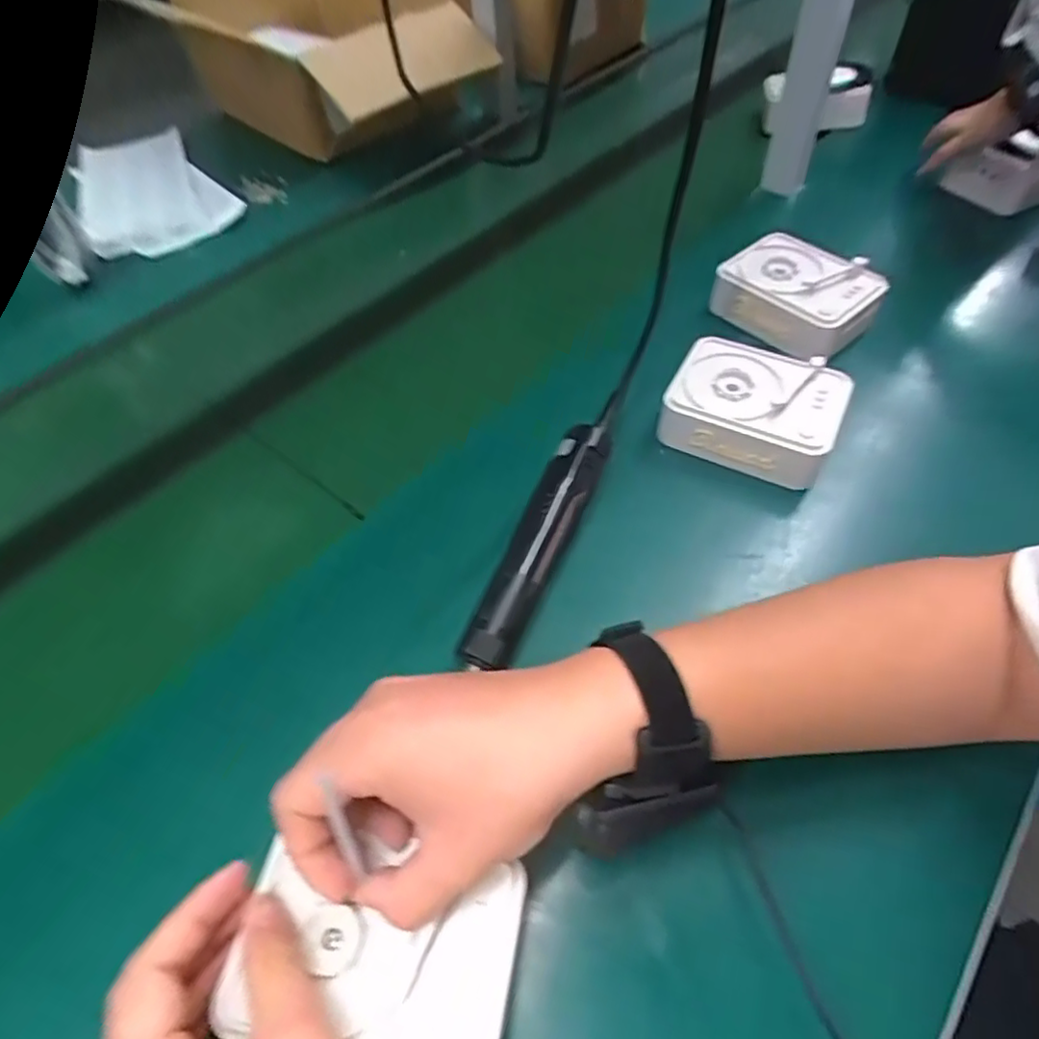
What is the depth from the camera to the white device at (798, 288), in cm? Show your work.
Opposite edges: (723, 261), (863, 332)
Physical span parallel to the image plane ≈ 14.5 cm
Span in the image = √((863 - 723)² + (332 - 261)²) = 157 px
Focal length ≈ 640 px
Depth = focal length × physical span / span in the image = 640 × 14.5 / 157 = 59.1 cm
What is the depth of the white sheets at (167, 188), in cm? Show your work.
Opposite edges: (76, 204), (246, 204)
Physical span parallel to the image plane ≈ 22.7 cm
Span in the image = 246 - 76 = 170 px
Depth = focal length × physical span / span in the image = 640 × 22.7 / 170 = 85.5 cm
